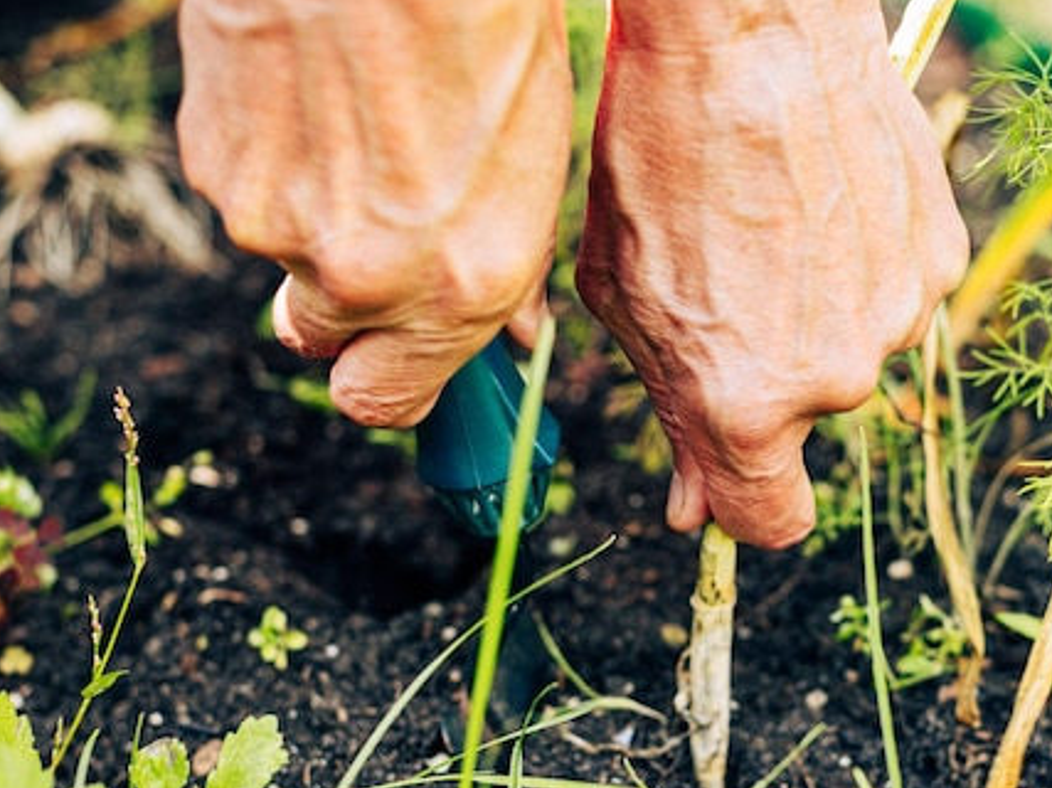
(1) I'd like the distance from the camera to the garden trowel. Roughly is fine.
Solution: 0.60m
(2) I'd like the distance from the camera to the plant stem at (496, 614). Roughly is fine.
Solution: 0.50m
(3) I'd like the distance from the camera to the point at (865, 112). Roughly is fine.
Solution: 0.53m
(4) I'd like the distance from the camera to the point at (792, 141). Roughly is fine.
Solution: 0.52m
(5) I'd like the distance from the camera to the point at (713, 414). Roughly is fine.
Solution: 0.54m
(6) I'd like the distance from the camera to the point at (291, 55). Roughly is fine.
Solution: 0.48m
(7) How far are the garden trowel at (481, 506) and the point at (792, 141) from each other? Roughly is fine.
Solution: 0.14m
